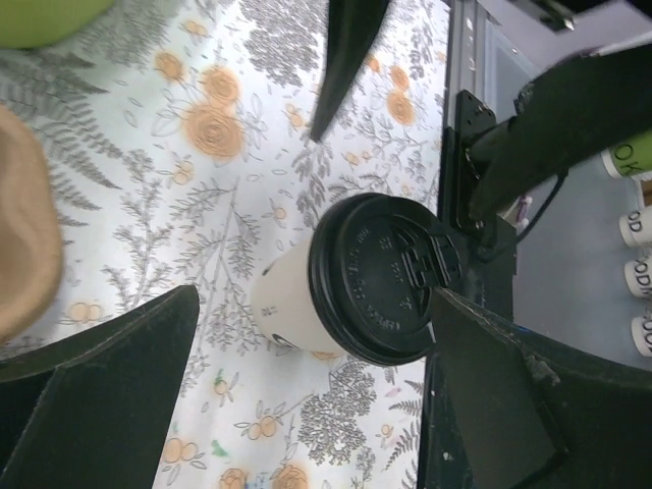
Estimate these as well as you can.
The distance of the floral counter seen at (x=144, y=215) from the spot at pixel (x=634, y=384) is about 253 millimeters.
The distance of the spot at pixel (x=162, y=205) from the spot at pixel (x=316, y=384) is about 164 millimeters.
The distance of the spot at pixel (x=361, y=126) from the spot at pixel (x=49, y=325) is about 300 millimeters.
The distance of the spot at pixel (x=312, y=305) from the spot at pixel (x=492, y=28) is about 622 millimeters.
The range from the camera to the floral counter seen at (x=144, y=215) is 253 millimeters.
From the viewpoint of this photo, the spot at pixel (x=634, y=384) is 61 millimeters away.
